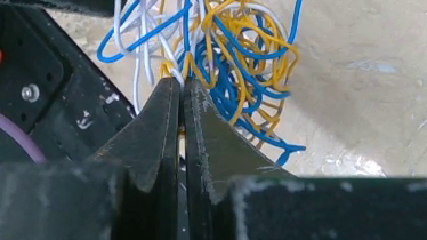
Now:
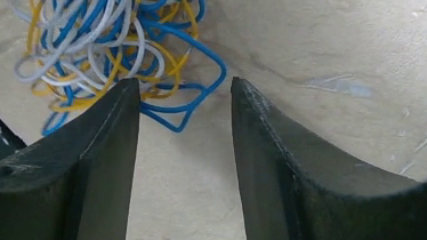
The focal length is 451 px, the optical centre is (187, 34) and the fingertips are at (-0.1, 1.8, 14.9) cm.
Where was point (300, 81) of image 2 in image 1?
[344, 64]
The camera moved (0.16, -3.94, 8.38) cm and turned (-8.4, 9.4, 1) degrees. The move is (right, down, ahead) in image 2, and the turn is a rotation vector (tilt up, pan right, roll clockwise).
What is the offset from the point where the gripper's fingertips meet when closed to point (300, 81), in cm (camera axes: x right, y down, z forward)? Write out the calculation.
Same point in image 1: (344, 64)
Lens distortion: small
Without the rotation = (344, 64) rotated by (8.4, -9.4, -1) degrees = (265, -4)
Parallax in y = -4 − 81 = -85 px
Pixels from centre = -4 − 34 = -38 px
Depth = (focal length × move down − pixels from centre × move ahead) / parallax = (451 × (-3.94) − (-38) × 8.38) / (-85) = (-1776.94 − (-318.44)) / (-85) = -1458.5 / (-85) = 17.2 cm
Right of the camera = (x − centre x) × depth / focal length = (300 − 187) × 17.2 / 451 = 4.3 cm
Down from the camera = (y − centre y) × depth / focal length = (81 − 34) × 17.2 / 451 = 1.8 cm
Offset = (right, down, depth) − fingertips = (4.3, 1.8, 17.2) − (-0.1, 1.8, 14.9) = (4.4, 0.0, 2.3) cm
If I closed now, would that point be between the fingertips? maybe
